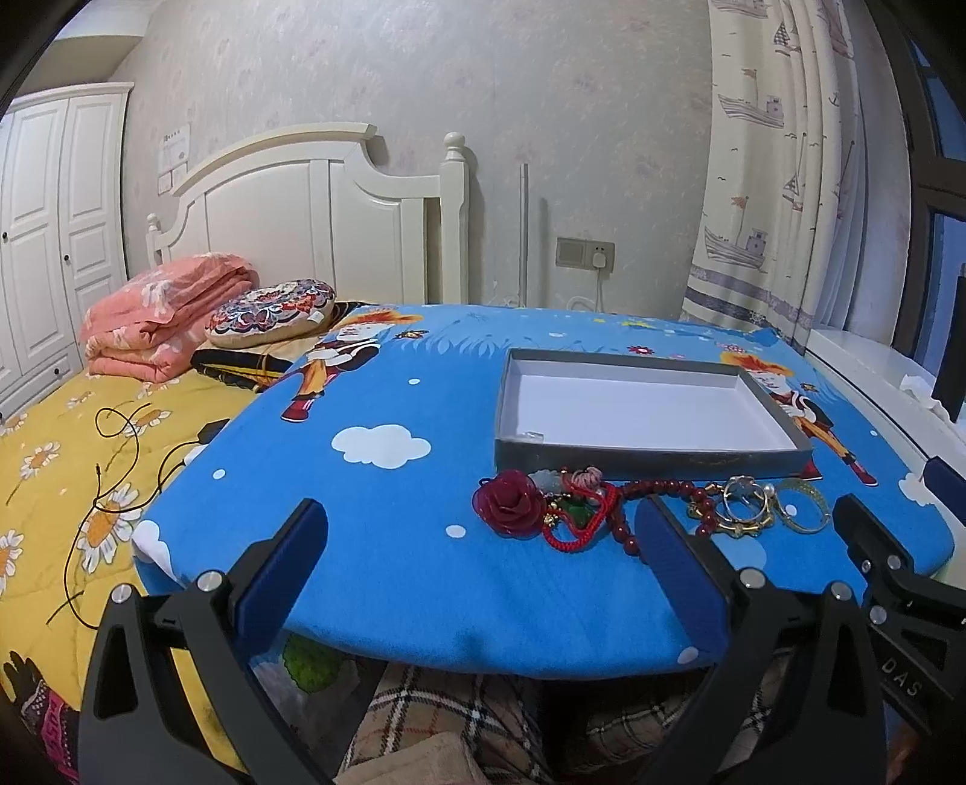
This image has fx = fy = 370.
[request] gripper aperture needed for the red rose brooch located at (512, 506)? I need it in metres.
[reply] 0.049
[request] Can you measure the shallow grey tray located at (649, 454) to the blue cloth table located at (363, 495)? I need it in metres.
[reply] 0.210
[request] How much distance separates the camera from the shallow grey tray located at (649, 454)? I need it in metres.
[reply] 0.249
